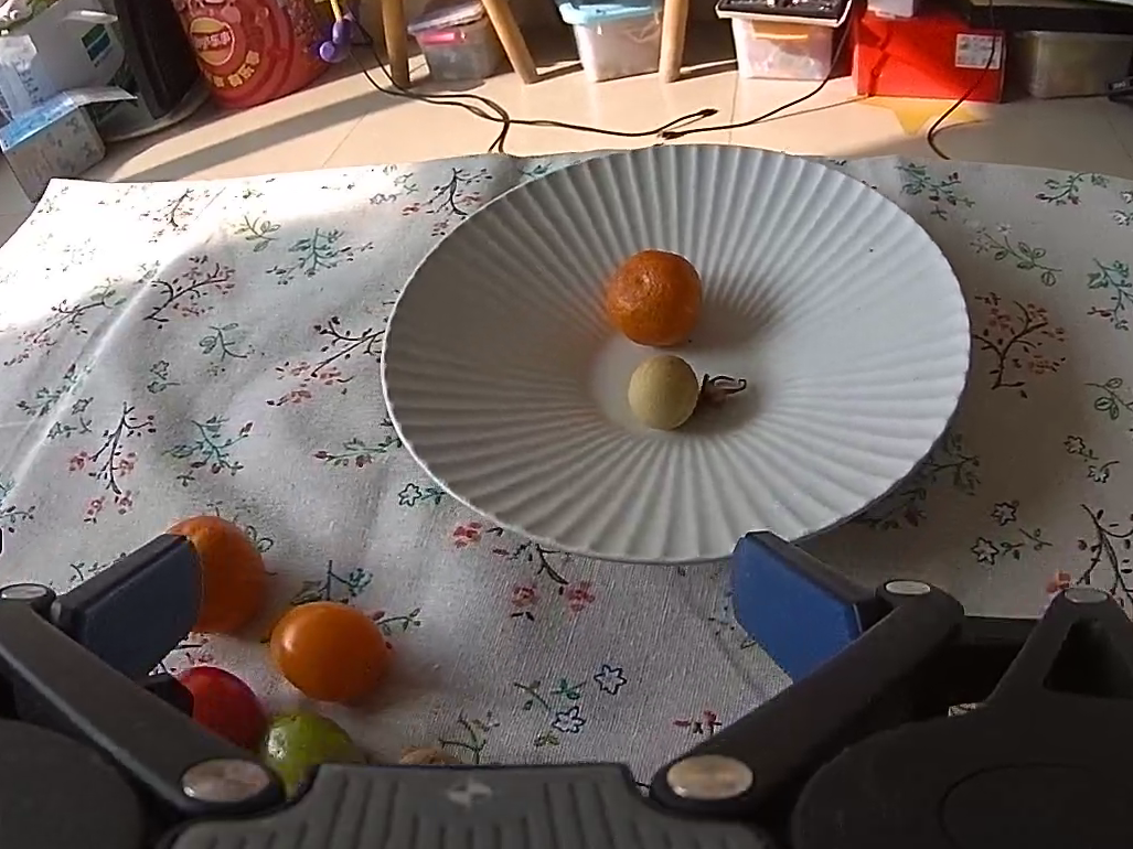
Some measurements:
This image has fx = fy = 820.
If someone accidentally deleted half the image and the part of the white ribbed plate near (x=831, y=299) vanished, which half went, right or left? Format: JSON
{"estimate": "right"}
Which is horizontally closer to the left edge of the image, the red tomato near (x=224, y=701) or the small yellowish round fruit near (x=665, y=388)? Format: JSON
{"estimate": "the red tomato"}
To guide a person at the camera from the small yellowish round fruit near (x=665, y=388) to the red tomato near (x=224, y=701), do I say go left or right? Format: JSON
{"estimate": "left"}
